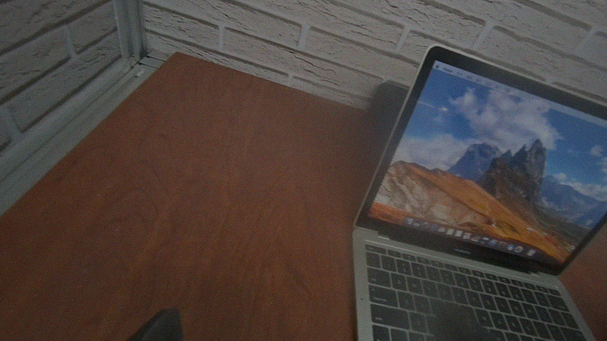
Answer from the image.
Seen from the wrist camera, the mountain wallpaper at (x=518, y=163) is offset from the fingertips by 23.3 cm right.
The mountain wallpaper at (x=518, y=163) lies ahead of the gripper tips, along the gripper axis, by 21.0 cm.
